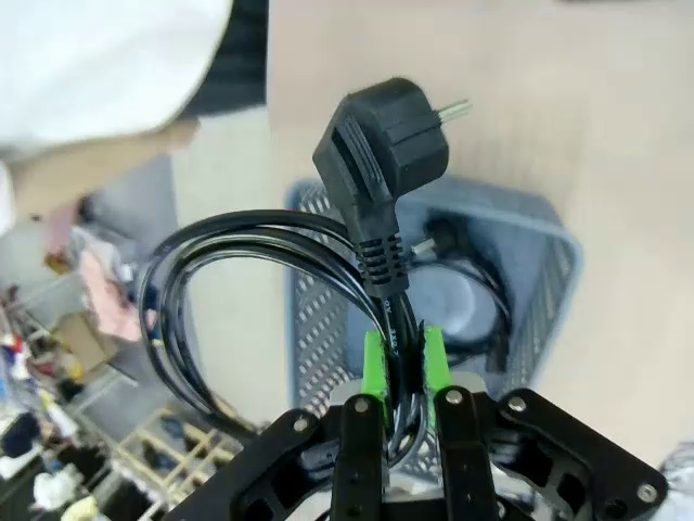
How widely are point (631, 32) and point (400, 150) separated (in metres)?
0.316

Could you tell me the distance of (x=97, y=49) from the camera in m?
0.282

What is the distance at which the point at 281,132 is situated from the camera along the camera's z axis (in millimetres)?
422

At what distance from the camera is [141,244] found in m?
2.135

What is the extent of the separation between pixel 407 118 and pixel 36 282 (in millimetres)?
3537

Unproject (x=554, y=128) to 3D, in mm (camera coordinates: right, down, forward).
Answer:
(186, -124, 305)

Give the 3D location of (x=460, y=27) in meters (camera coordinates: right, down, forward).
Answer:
(0.102, -0.216, 0.302)

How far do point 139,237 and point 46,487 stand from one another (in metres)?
2.866

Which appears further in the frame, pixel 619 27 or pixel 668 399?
pixel 668 399

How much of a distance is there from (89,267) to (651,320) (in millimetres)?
2494

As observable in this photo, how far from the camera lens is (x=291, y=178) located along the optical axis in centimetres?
44.1

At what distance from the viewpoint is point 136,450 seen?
2.572 m

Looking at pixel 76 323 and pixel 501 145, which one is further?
pixel 76 323

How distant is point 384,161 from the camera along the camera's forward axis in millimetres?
113

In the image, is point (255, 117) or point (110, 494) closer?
point (255, 117)

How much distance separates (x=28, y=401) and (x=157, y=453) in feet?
3.576

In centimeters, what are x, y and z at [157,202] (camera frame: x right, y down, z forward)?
(-101.4, -34.2, 192.3)

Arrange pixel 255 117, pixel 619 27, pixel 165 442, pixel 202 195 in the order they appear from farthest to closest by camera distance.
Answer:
pixel 165 442
pixel 202 195
pixel 255 117
pixel 619 27

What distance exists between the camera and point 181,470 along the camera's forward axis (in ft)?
8.031

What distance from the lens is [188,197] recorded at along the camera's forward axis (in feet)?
5.925

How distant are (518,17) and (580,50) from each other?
6.2cm

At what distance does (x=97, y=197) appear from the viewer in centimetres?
216.2

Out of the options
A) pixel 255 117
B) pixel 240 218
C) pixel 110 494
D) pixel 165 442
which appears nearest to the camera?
pixel 240 218
